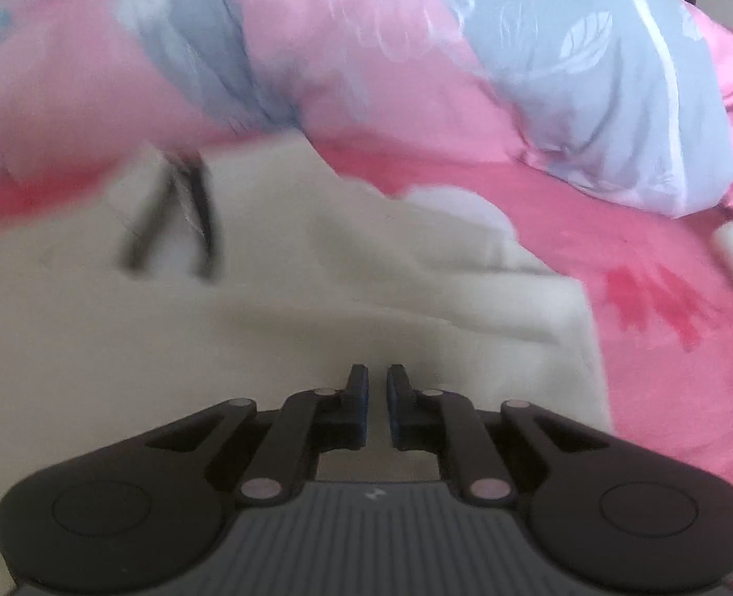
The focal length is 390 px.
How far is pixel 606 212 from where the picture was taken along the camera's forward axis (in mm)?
308

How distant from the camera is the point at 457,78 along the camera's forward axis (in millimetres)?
250

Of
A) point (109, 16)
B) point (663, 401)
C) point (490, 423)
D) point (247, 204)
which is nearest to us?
point (490, 423)

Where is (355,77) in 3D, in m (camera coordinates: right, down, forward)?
(-0.010, -0.173, 0.273)

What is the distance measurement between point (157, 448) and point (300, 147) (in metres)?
0.257

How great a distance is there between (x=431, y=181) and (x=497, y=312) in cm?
20.7

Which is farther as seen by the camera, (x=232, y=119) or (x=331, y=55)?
(x=232, y=119)

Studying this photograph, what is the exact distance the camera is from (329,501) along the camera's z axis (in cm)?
5.6

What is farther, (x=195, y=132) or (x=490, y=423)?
(x=195, y=132)

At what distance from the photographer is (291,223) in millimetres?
222

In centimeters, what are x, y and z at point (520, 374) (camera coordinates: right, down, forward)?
(5.7, 2.9, 13.6)

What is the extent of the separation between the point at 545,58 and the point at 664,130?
0.388 feet

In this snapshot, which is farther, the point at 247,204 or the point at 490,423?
the point at 247,204

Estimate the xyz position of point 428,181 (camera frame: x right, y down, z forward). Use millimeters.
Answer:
(55, -103, 333)

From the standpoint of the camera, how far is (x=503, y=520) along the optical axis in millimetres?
50

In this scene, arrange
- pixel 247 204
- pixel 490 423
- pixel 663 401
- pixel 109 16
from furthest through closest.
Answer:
pixel 109 16 > pixel 247 204 > pixel 663 401 > pixel 490 423

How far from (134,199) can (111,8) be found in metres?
0.278

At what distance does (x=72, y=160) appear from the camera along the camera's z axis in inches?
11.71

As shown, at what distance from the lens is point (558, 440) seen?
0.073 meters

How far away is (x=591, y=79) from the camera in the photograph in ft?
0.723

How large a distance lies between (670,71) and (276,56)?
0.326 metres

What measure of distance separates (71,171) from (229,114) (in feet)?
0.596

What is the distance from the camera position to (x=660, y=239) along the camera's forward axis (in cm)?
27.8
